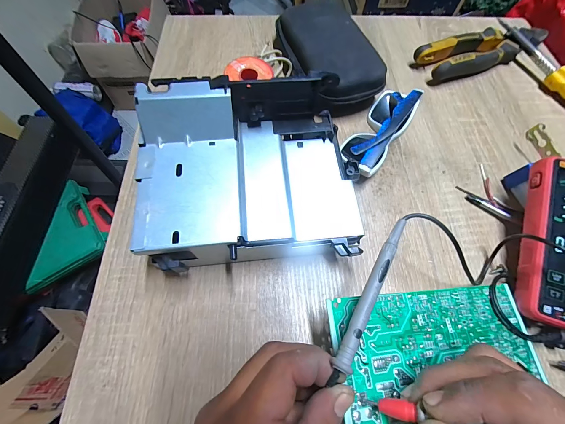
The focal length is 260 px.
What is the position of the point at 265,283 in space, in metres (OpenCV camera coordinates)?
(-0.016, 0.066, 0.242)

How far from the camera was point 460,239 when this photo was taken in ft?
0.877

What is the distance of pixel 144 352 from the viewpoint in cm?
21.3

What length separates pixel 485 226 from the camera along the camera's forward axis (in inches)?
10.76

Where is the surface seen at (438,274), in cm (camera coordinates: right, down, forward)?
(14.9, 6.0, 25.0)

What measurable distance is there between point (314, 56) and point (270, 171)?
168mm

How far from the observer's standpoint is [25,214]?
0.603 m

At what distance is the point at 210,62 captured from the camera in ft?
1.209

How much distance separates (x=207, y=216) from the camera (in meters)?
0.202

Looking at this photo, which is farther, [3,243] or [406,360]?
[3,243]

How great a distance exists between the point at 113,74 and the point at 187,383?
4.293 feet

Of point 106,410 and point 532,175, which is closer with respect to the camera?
point 106,410

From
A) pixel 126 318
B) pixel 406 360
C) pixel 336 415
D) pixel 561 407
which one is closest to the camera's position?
pixel 561 407

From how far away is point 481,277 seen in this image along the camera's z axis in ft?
0.816

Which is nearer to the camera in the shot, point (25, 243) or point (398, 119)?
point (398, 119)

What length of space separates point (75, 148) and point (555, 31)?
1297mm

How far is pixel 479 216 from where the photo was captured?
27.9 centimetres

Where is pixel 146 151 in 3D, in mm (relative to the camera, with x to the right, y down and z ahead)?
(-115, -51, 220)

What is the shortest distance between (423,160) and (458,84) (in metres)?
0.152

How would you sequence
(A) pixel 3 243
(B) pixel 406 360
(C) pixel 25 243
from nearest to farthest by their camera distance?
(B) pixel 406 360
(A) pixel 3 243
(C) pixel 25 243

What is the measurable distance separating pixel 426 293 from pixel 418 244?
0.062 meters

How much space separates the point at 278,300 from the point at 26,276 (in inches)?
29.19

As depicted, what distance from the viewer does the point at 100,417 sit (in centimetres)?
19.3
